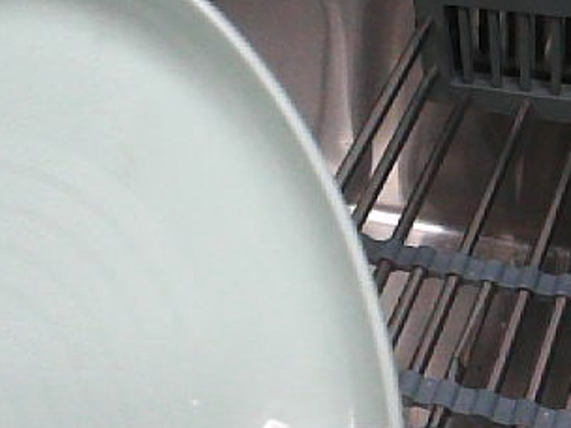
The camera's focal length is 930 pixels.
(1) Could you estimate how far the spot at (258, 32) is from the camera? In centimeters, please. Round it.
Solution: It's about 60 cm away.
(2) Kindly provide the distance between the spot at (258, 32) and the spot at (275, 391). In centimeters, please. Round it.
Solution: That's roughly 47 cm.
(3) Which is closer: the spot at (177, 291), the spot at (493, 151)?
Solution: The spot at (177, 291) is closer.
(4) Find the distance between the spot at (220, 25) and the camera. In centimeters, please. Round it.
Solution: Approximately 14 cm.
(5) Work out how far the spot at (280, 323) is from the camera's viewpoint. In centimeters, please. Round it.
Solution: Its depth is about 15 cm.
